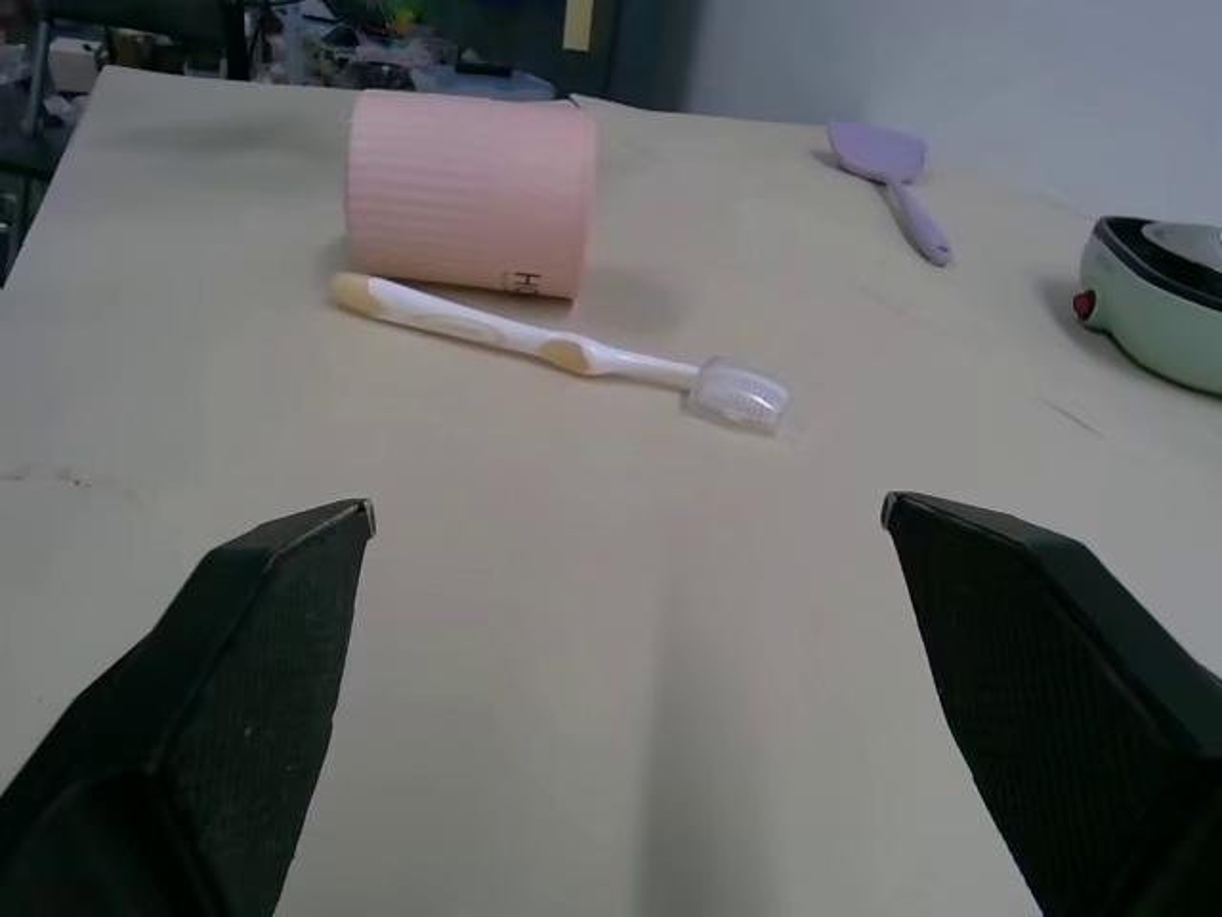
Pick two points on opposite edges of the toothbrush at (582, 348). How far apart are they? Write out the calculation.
Actual size ~ 18.1 cm
Opposite edges: (337, 275), (783, 408)
Size in the image = sqrt((783 - 337)**2 + (408 - 275)**2) = 465 px
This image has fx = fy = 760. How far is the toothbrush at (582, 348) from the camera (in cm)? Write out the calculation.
Depth = focal length * actual size / size in the image = 760 * 18.1 / 465 = 29.6 cm
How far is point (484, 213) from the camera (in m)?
0.295
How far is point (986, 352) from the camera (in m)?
0.367
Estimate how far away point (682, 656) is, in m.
0.182
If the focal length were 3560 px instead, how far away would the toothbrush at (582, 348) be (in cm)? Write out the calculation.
Depth = focal length * actual size / size in the image = 3560 * 18.1 / 465 = 138.6 cm
